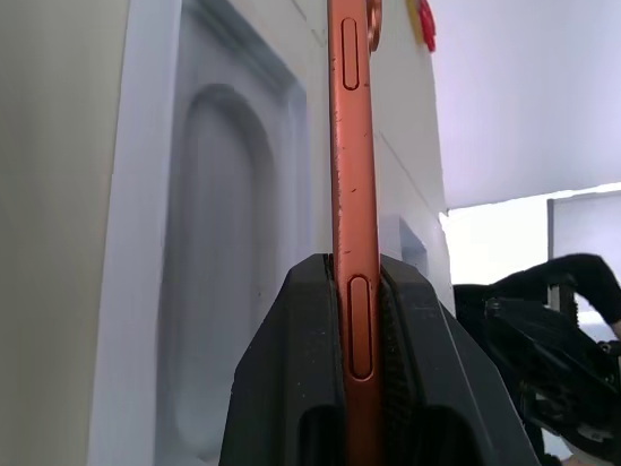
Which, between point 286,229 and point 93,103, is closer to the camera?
point 93,103

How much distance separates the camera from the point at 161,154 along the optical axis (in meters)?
0.128

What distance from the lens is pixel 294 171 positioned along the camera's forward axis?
0.228 meters

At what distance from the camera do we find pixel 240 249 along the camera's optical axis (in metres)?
0.177

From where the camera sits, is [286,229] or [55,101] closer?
[55,101]

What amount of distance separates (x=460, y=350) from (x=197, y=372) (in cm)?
10.0

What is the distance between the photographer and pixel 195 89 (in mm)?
162

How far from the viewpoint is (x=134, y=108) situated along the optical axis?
5.20 inches

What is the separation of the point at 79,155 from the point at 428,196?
1.714ft

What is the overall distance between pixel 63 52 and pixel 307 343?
0.347 ft

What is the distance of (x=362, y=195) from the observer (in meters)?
0.084

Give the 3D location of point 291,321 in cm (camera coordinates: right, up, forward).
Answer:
(-0.3, -1.3, 6.7)

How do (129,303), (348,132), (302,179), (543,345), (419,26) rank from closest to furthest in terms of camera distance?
(348,132) → (129,303) → (543,345) → (302,179) → (419,26)

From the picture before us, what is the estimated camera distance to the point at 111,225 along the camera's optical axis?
12.3cm

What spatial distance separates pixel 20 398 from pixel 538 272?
21.4 centimetres

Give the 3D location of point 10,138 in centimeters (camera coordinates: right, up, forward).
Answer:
(-6.9, 2.2, 10.1)

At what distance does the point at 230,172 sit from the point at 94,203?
6.7 cm

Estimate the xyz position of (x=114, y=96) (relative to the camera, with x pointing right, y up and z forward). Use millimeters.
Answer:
(-57, 40, 130)

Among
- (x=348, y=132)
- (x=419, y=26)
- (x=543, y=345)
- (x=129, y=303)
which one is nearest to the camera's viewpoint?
(x=348, y=132)

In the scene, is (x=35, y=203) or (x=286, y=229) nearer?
(x=35, y=203)

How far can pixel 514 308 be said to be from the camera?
0.176m

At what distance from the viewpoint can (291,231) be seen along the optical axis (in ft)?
0.709
